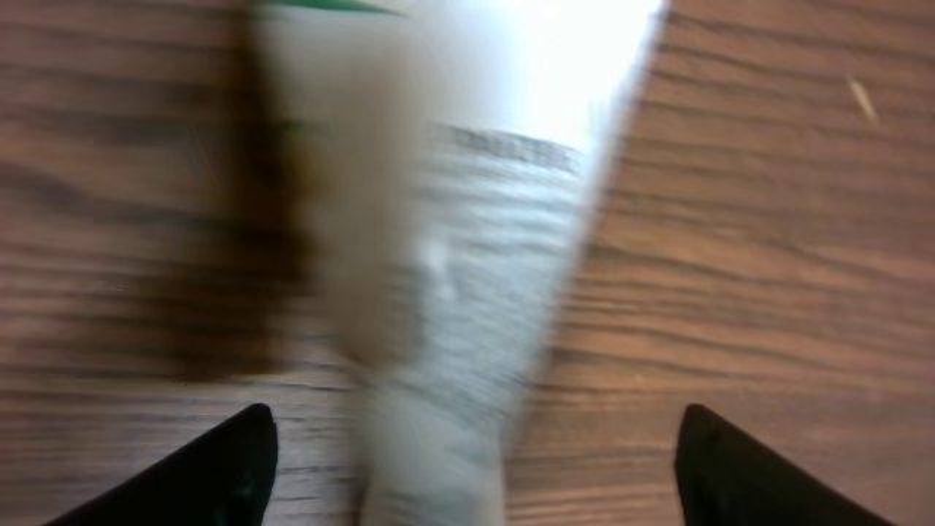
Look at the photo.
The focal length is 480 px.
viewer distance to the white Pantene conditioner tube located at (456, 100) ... 4.3 in
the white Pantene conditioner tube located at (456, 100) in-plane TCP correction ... Left: 0.1 in, then up: 2.3 in
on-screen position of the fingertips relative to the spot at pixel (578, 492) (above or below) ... Above
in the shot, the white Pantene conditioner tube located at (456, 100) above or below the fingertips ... Above
